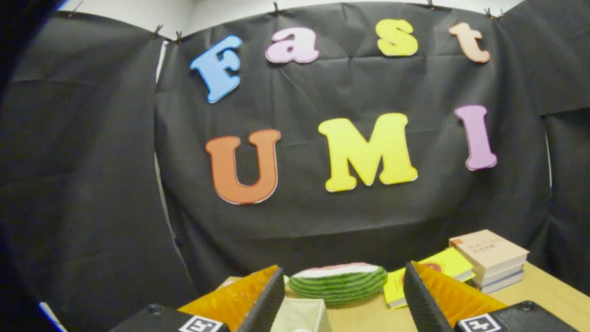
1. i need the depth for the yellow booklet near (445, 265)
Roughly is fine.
53 cm
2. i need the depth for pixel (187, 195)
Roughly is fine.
93 cm
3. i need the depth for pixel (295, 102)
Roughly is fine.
88 cm
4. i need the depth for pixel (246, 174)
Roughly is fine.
91 cm
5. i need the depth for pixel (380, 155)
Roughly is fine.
82 cm
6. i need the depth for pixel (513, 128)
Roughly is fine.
67 cm
